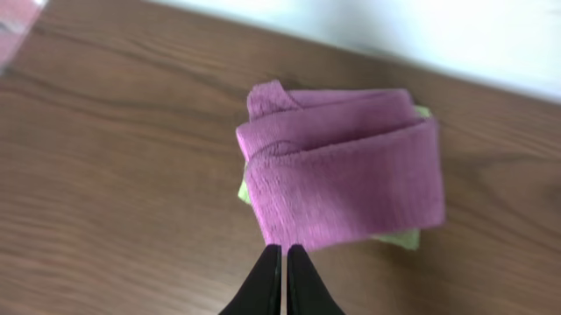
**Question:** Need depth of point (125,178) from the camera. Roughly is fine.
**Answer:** 29 centimeters

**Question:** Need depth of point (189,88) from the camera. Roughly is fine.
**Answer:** 32 centimeters

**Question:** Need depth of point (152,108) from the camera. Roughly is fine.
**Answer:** 31 centimeters

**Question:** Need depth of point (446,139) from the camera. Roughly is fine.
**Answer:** 30 centimeters

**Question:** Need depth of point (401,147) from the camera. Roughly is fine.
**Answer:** 21 centimeters

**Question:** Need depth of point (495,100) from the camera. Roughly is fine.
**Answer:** 31 centimeters

